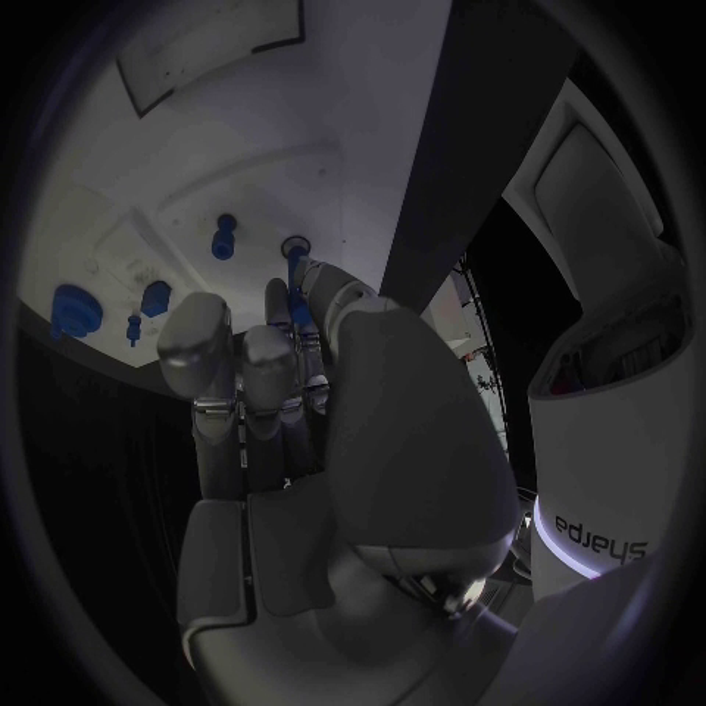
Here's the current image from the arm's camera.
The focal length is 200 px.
camera range to the point at (256,309) (centimeters)	19
the point at (199,178) camera range (centimeters)	7
distance the point at (434,266) to the point at (466,309) (centimeters)	266
camera-to-point at (434,266) distance (centimeters)	21
measured depth of the point at (502,172) (centimeters)	11
